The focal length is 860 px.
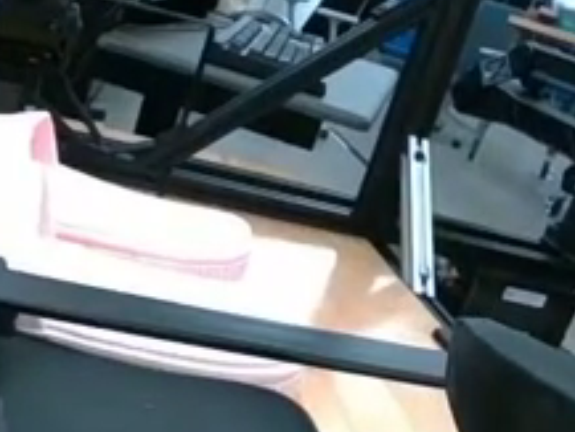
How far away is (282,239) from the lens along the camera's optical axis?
0.814 m

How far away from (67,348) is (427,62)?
57.1cm

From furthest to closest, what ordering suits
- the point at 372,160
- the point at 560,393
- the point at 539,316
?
the point at 539,316 → the point at 372,160 → the point at 560,393

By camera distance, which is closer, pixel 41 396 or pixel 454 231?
pixel 41 396

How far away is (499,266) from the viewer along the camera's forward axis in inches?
37.12

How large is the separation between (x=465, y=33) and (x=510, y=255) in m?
0.251

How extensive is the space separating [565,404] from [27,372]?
24.6 centimetres

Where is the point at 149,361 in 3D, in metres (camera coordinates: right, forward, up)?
(-0.056, 0.344, -0.059)

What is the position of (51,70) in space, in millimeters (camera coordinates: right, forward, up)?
(-206, 725, 128)

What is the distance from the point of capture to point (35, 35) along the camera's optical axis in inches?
27.31

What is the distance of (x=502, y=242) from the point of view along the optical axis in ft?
3.155

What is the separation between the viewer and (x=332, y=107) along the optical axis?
3.243 feet

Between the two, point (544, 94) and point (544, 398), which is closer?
point (544, 398)

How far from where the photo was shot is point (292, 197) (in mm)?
895

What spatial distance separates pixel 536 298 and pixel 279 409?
0.696 metres

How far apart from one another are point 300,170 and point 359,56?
0.187 metres

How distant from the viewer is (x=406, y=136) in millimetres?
844

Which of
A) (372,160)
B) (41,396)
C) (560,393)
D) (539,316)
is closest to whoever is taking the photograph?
(560,393)

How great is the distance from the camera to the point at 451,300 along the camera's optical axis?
94.6 cm

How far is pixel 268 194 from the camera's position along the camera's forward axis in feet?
2.885

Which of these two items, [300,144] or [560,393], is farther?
[300,144]

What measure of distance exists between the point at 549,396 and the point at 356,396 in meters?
0.442

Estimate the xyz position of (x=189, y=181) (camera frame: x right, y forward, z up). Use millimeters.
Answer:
(-98, 841, 34)
